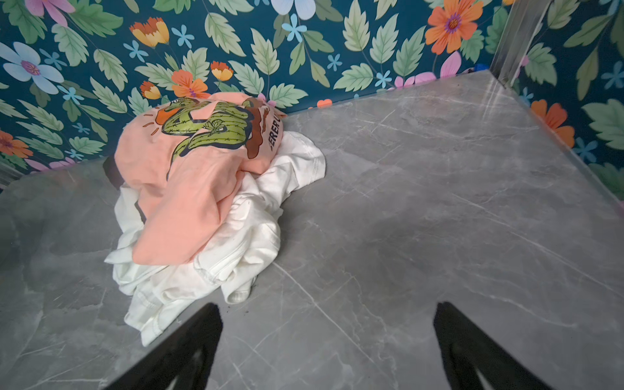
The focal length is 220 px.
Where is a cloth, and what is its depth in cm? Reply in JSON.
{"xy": [185, 177], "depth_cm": 25.4}
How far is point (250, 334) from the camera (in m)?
0.23
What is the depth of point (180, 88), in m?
0.42
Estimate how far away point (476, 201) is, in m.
0.26
